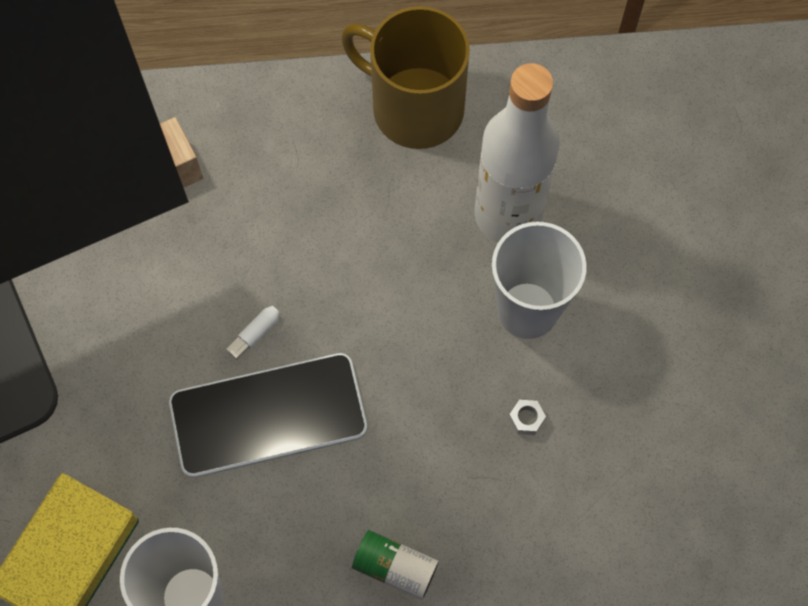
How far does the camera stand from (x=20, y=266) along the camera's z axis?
1023mm

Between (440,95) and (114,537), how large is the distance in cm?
44.4

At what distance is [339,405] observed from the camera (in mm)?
1105

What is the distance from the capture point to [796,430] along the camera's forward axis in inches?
43.52

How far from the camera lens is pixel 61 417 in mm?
1110

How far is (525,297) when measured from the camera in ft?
3.745

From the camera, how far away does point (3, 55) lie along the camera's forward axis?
0.785 m

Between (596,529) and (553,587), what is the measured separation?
0.192ft

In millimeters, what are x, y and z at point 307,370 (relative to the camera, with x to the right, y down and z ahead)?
(-81, 56, 1115)

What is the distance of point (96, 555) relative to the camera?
1.040 m

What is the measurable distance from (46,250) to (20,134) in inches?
6.74

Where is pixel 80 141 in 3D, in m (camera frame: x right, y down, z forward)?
(-0.220, -0.109, 0.906)

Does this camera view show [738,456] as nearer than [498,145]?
No

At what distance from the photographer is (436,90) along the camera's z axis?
1099mm

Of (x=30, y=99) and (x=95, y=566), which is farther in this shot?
(x=95, y=566)

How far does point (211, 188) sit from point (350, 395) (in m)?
0.231

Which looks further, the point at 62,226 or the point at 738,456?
the point at 738,456
